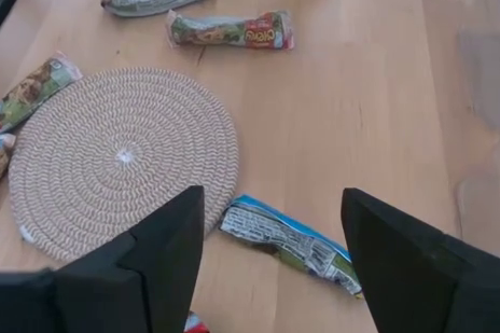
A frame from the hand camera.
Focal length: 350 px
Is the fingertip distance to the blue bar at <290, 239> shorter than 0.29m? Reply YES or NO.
YES

